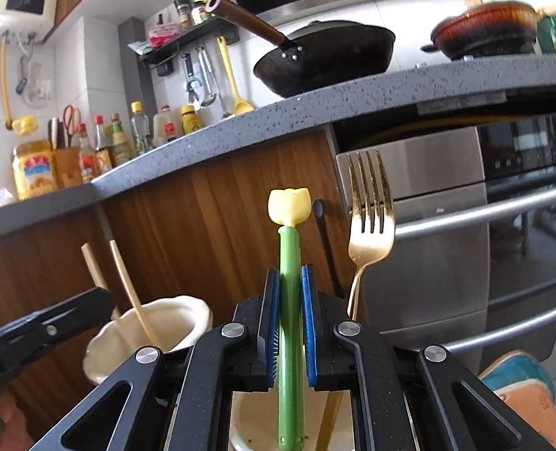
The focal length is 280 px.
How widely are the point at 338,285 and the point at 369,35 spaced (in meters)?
0.495

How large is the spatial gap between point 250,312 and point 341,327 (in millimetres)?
32

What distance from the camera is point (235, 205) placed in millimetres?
413

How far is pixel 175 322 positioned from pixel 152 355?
0.331ft

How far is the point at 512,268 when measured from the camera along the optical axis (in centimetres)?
32.2

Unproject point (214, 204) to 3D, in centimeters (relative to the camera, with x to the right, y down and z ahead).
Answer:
(-9.7, -3.1, 42.3)

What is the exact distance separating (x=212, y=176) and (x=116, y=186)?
0.197m

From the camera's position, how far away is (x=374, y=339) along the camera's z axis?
2.97 inches

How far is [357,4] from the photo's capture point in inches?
27.88

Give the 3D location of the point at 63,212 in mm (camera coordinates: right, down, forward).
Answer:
(-388, -15, 396)

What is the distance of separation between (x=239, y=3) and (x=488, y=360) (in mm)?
1172

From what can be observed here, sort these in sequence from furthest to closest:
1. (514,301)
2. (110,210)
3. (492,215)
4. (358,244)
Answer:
1. (110,210)
2. (514,301)
3. (492,215)
4. (358,244)

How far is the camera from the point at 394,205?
0.348 metres

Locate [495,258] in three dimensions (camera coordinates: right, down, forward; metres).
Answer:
(0.325, 0.056, 0.326)

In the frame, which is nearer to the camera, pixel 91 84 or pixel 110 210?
pixel 110 210

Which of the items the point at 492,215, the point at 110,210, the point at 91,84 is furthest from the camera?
the point at 91,84

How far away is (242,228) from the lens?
42.2 cm

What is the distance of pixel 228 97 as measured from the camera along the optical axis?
910mm

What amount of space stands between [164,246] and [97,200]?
173 millimetres

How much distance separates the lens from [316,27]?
465 mm

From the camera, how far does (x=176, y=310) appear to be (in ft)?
0.537

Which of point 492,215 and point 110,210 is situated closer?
point 492,215

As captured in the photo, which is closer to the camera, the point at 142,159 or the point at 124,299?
the point at 142,159
